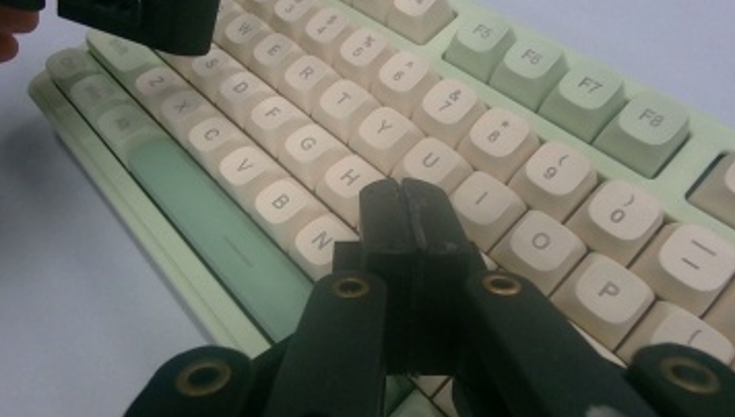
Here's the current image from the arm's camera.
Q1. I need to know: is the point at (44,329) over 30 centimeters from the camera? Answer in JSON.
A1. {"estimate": false}

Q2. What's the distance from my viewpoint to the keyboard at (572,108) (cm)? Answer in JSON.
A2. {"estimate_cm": 12.8}

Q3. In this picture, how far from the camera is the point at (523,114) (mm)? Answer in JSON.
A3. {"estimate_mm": 137}

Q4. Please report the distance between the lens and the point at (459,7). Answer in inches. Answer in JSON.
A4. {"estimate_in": 6.4}

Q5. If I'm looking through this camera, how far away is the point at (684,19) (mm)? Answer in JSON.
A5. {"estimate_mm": 192}

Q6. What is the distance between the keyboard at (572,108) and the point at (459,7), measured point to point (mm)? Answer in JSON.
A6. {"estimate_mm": 61}

